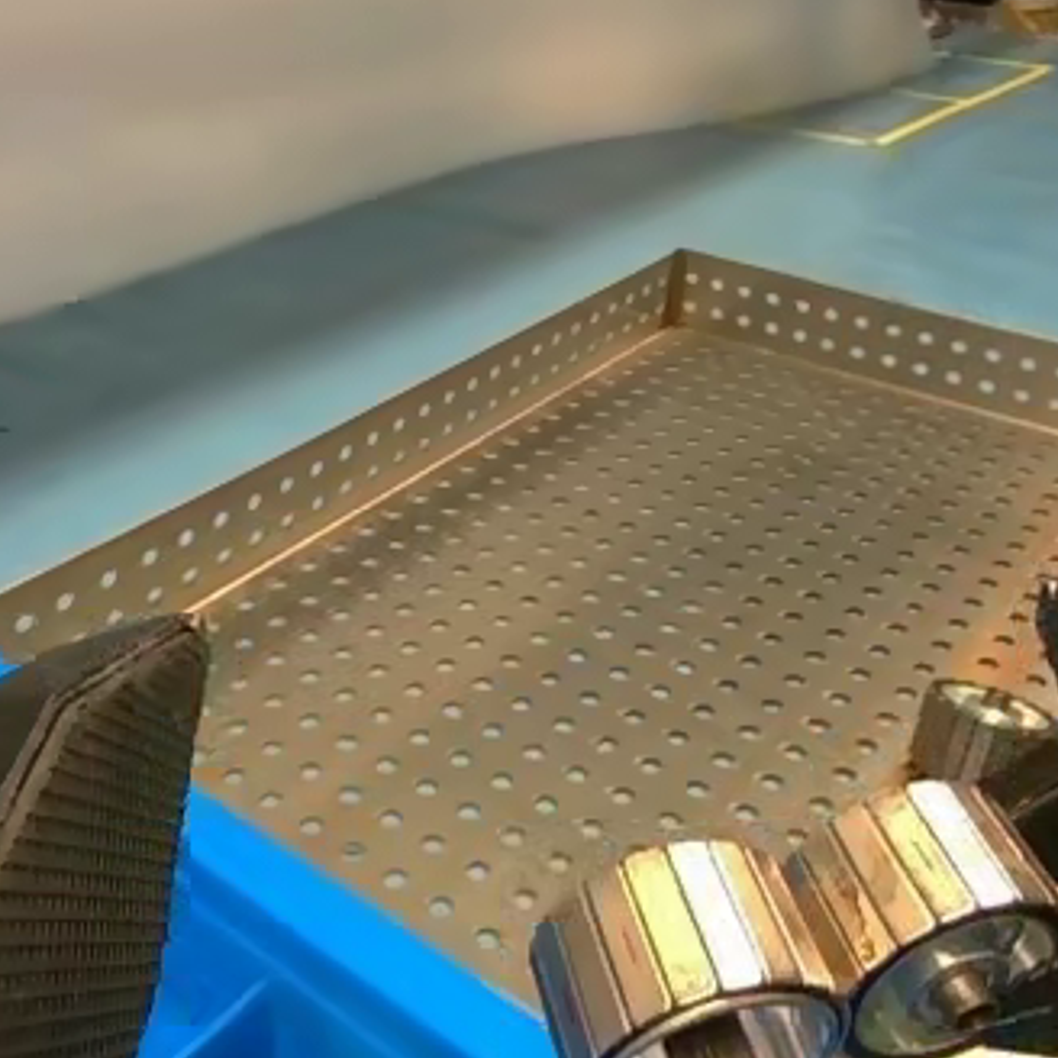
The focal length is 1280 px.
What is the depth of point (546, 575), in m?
0.429
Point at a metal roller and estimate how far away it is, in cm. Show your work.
Pixel: (682, 982)
Edge pixels: (551, 1033), (815, 948)
Size in pixels = √((815 − 551)² + (1033 − 948)²) = 277 px
True size ≈ 3.3 cm
Depth = focal length × true size ÷ size in pixels = 1280 × 3.3 ÷ 277 = 15.2 cm
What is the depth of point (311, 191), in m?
0.752
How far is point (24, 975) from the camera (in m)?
0.070
